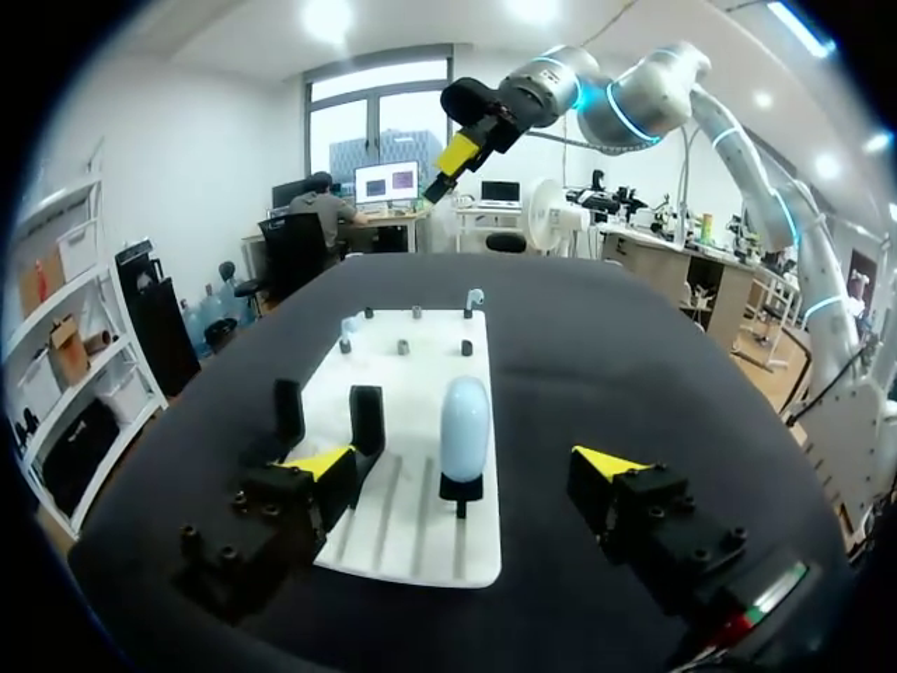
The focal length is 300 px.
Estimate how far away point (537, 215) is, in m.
1.067
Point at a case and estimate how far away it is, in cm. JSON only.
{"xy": [467, 425], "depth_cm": 12.6}
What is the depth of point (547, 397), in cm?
22.6
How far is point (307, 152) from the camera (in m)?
2.334
